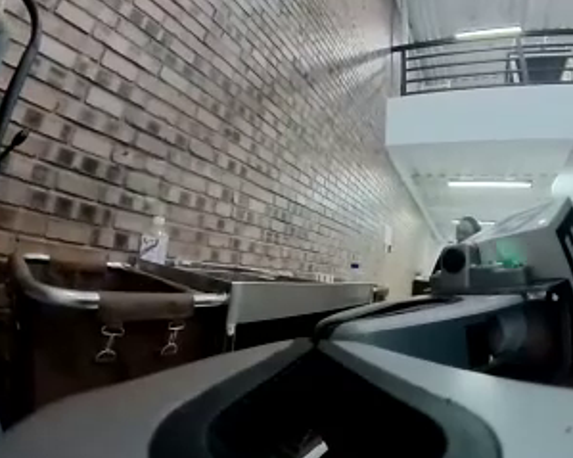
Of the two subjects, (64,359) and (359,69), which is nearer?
(64,359)

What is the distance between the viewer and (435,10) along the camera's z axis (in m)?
3.596

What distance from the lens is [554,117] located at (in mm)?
2001

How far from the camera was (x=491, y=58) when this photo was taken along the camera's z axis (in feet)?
8.425

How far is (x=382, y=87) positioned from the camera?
2874 millimetres

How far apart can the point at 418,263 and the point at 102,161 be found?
17.760 feet

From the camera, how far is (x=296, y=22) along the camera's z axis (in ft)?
4.676

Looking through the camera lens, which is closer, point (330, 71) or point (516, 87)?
point (330, 71)

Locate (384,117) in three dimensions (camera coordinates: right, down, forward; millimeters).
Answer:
(1076, -1230, 2937)

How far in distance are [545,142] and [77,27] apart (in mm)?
3480

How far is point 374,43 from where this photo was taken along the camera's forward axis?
2.621m

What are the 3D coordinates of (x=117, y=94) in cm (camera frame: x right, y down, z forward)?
(-49.5, -37.7, 72.9)

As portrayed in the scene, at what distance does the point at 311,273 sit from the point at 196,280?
4.041 feet

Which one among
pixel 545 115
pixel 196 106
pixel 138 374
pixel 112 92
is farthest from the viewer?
pixel 545 115

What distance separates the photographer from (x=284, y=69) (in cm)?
138.2

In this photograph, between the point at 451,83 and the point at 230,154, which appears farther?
the point at 451,83

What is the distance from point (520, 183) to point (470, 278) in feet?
14.516

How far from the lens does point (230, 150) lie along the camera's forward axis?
112.9 centimetres

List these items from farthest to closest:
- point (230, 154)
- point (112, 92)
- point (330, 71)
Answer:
point (330, 71) > point (230, 154) > point (112, 92)

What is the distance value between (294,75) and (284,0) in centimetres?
43.7

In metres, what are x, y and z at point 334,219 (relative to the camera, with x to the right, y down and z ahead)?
(0.335, -0.066, 2.005)

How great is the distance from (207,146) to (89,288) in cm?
62.0

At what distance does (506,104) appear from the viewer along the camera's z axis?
2.278m
